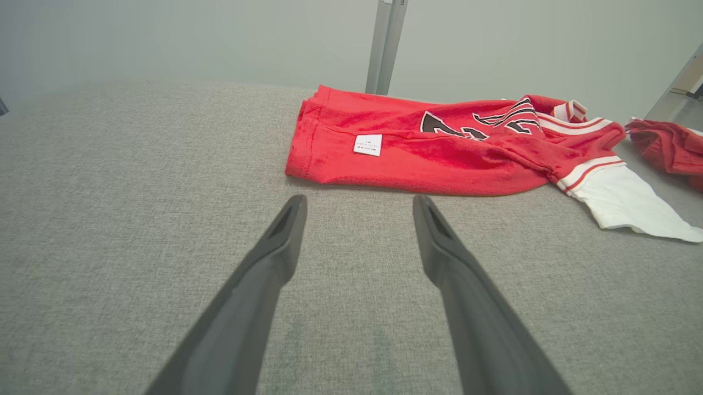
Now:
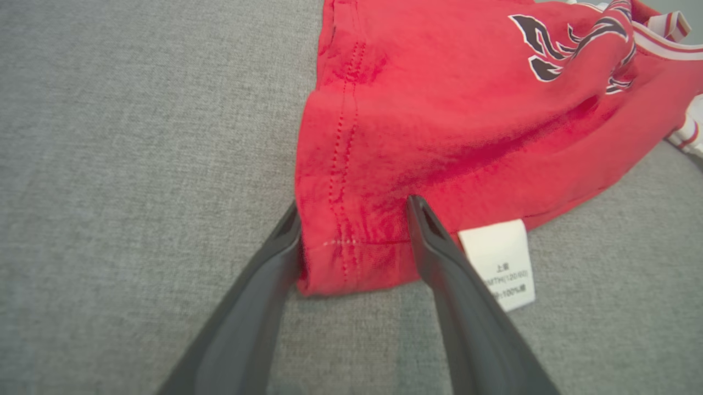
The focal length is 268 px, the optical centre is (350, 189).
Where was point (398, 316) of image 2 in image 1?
[345, 380]
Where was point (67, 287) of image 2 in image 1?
[130, 376]
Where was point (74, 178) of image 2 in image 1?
[132, 300]
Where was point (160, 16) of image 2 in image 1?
[183, 172]
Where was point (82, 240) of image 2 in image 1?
[139, 343]
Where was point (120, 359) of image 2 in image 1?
out of view
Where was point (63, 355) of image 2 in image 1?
out of view
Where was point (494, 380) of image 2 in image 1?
on the gripper
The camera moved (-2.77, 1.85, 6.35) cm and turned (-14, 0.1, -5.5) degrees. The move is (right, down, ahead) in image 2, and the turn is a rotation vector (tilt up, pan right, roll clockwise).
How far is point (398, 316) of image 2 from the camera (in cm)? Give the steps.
Same point in image 1: (345, 380)
Lens distortion: small
Without the rotation = (345, 380) rotated by (14, -0.1, 5.5) degrees = (332, 293)
Shift in x = 332 - 398 = -66 px
Pixels from centre = 332 - 350 = -18 px
Depth = (focal length × move right - pixels from centre × move ahead) / shift = (268 × (-2.77) - (-18) × 6.35) / (-66) = (-742.36 - (-114.3)) / (-66) = -628.06 / (-66) = 9.5 cm
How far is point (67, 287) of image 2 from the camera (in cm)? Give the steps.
Same point in image 1: (130, 376)
Lens distortion: too large to triangulate
Estimated depth ≈ 7.7 cm
